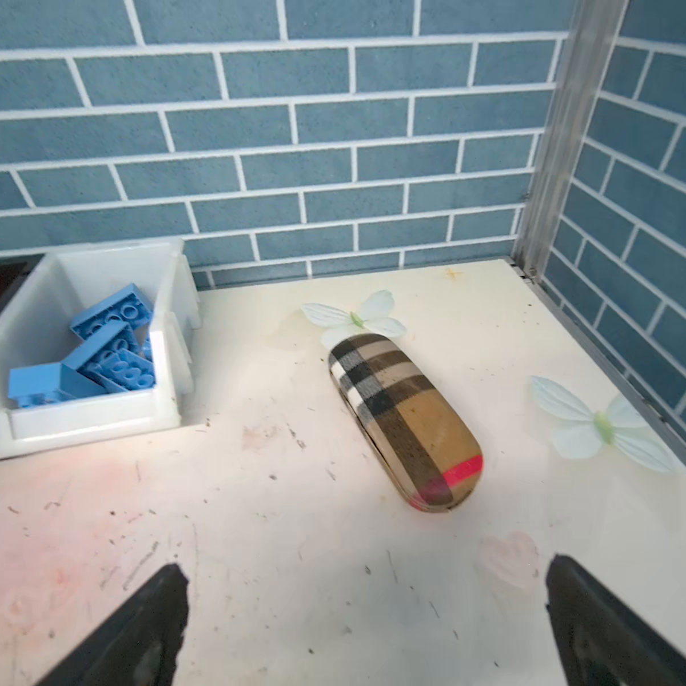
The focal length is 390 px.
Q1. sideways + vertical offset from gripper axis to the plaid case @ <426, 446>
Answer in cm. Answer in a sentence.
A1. Aligning the claw with the plaid case @ <426, 446> in the gripper's own frame takes 4.5 cm right and 8.0 cm down.

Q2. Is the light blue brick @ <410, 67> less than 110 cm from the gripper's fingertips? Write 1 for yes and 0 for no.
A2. 1

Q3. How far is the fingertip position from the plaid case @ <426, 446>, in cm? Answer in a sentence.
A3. Measured at the fingertips, my distance to the plaid case is 17.2 cm.

